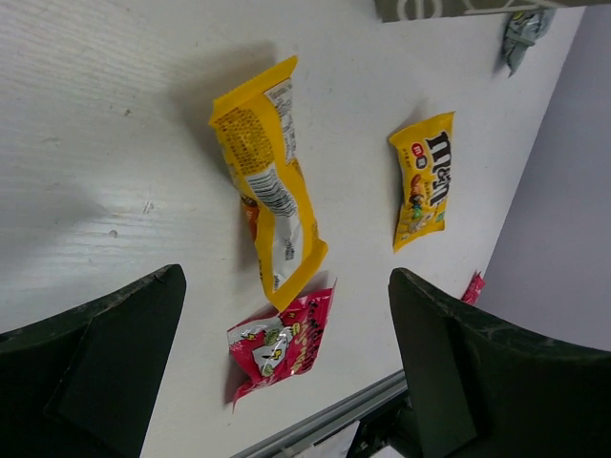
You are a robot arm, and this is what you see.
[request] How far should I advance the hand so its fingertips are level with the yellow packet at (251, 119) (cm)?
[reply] around 7.1 centimetres
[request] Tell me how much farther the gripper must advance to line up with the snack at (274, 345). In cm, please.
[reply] around 2.4 centimetres
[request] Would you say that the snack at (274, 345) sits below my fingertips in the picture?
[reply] yes
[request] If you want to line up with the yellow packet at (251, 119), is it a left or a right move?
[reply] left
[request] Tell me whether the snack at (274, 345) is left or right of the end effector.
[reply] left
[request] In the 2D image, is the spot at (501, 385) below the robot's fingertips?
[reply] yes
